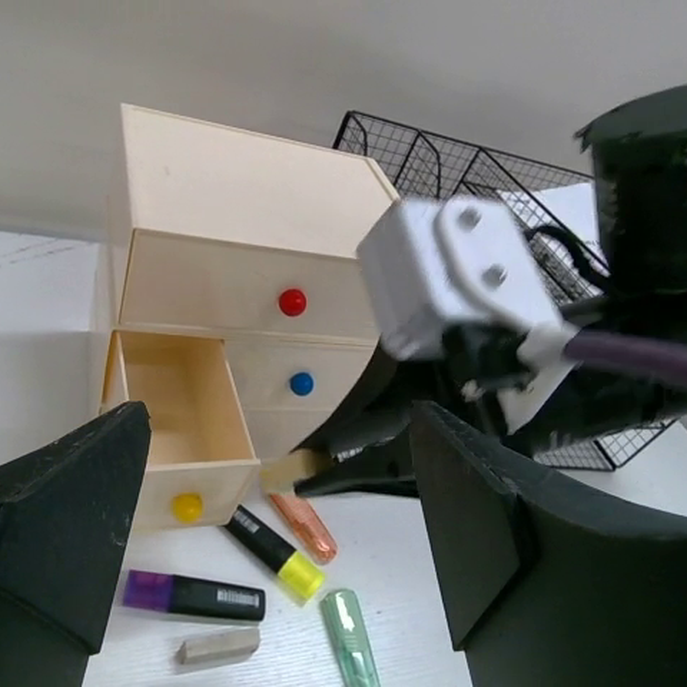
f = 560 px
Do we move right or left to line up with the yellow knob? Left
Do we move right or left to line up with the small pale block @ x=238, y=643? Left
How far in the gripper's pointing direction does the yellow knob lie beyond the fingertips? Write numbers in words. Six centimetres
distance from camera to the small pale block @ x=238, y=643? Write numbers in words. Thirty-nine centimetres
